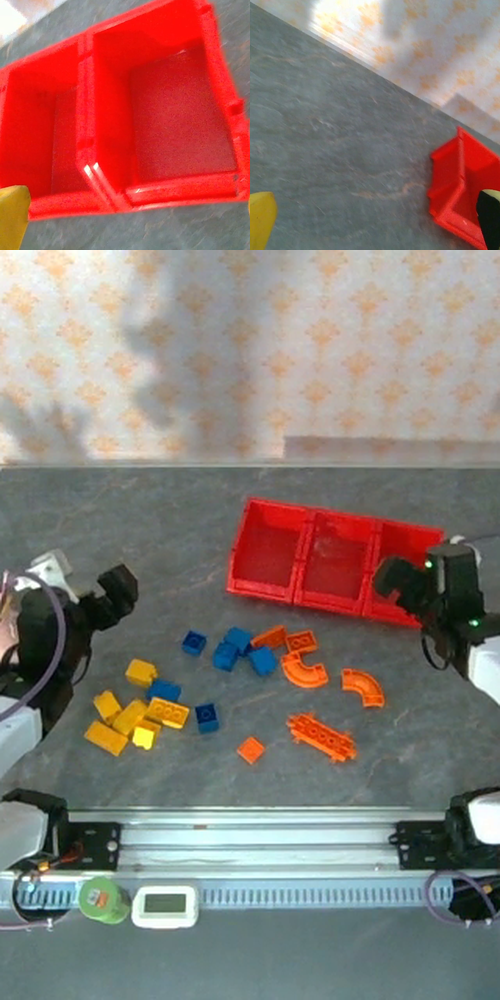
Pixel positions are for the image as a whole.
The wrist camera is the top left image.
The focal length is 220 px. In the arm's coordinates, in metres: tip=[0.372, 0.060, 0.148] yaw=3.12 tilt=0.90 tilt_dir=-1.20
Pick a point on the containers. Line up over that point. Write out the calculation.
Containers: pixel (176, 122)
Going straight down, the gripper lands at: (190, 195)
Gap right in the picture ≈ -0.018 m
Gap up in the picture ≈ 0.075 m
Picture right, in the arm's axes = (cos(yaw), sin(yaw)) = (cos(3.12), sin(3.12)) = (-1.000, 0.022)
Picture up, in the arm's axes = (-sin(yaw), cos(yaw)) = (-0.022, -1.000)
Move = gap right × picture right + gap up × picture up = -0.018 × (-1.000, 0.022) + 0.075 × (-0.022, -1.000) = (0.016, -0.075) m
Goal = tip + move = (0.372, 0.060) + (0.016, -0.075) = (0.388, -0.015) m
Distance to move = √(0.016² + (-0.075)²) = 0.077 m
Already lined up (within 0.02 m)? 0.077 ≥ 0.02, so no
